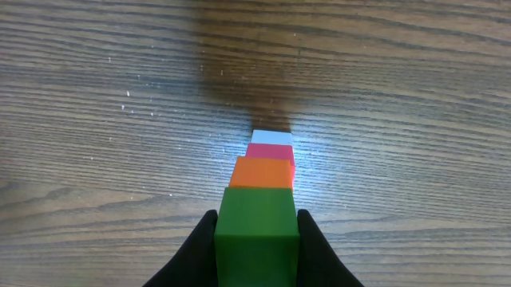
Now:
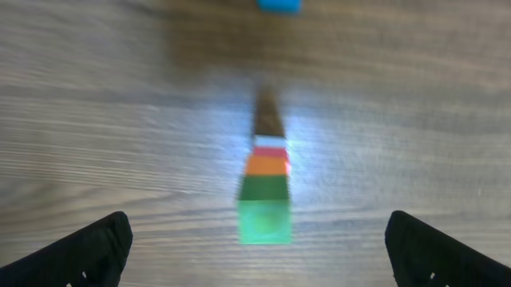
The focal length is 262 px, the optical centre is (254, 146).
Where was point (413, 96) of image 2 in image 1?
[457, 80]
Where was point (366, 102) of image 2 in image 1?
[395, 88]
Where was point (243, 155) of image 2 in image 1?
[238, 152]
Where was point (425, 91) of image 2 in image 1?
[475, 74]
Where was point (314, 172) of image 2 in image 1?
[325, 175]
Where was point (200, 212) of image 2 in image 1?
[188, 218]
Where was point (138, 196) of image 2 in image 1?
[115, 198]
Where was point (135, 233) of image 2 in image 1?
[113, 241]
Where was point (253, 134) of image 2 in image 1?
[251, 127]
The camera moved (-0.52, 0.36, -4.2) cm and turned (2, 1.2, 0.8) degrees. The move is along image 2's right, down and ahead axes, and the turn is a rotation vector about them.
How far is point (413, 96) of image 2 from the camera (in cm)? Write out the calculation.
In image 1: (457, 80)
Lens distortion: small
With the camera's turn undone = (457, 80) rotated by (-2, -1.2, -0.8) degrees = (446, 88)
Parallax in x = 446 - 413 = 33 px
Pixels from centre = 446 - 254 = 192 px
Depth = (focal length * move right - pixels from centre * move ahead) / parallax = (262 * (-0.52) - 192 * (-4.2)) / 33 = (-136.24 - (-806.4)) / 33 = 670.16 / 33 = 20.3 cm
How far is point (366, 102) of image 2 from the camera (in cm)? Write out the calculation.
In image 1: (395, 88)
Lens distortion: small
With the camera's turn undone = (395, 88) rotated by (-2, -1.2, -0.8) degrees = (386, 96)
Parallax in x = 386 - 366 = 20 px
Pixels from centre = 386 - 254 = 132 px
Depth = (focal length * move right - pixels from centre * move ahead) / parallax = (262 * (-0.52) - 132 * (-4.2)) / 20 = (-136.24 - (-554.4)) / 20 = 418.16 / 20 = 20.9 cm
